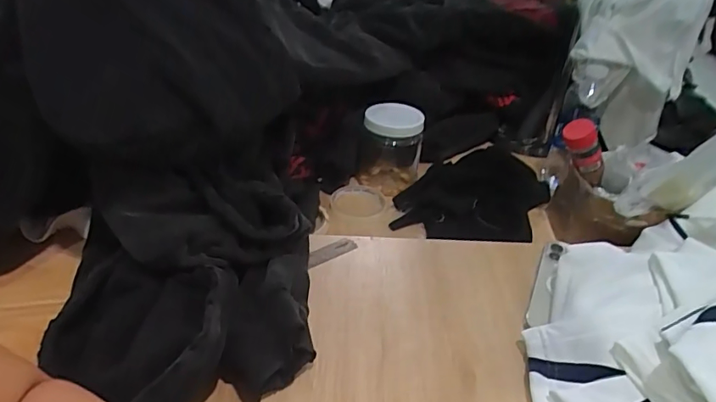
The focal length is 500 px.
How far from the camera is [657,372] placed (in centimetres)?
42.7

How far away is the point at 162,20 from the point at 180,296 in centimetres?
27.8

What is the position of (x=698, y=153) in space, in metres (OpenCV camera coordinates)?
(0.396, -0.055, 0.581)

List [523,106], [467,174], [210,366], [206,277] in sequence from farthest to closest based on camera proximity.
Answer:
1. [523,106]
2. [467,174]
3. [206,277]
4. [210,366]

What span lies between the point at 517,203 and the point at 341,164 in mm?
285

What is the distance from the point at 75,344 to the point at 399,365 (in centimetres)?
29.8

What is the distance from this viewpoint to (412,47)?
88.1cm

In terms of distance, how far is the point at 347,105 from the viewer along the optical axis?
0.772 meters

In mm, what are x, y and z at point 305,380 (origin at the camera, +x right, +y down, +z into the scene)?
(-49, 167, 465)

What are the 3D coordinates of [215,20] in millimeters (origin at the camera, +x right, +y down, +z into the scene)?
(-150, -189, 525)

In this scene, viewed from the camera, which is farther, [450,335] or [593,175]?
[593,175]

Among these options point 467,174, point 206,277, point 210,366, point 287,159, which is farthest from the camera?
point 467,174

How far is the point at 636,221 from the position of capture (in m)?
0.646

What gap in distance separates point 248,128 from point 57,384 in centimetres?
35.9

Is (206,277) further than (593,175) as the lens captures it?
No

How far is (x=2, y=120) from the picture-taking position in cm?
50.6

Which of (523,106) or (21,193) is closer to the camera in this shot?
(21,193)

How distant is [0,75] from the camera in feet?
1.608

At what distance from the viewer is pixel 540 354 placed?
19.01 inches

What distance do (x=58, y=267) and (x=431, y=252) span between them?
1.494ft

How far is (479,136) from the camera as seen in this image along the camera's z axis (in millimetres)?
985

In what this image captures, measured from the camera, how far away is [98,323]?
0.464 meters

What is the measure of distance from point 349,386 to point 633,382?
0.250m
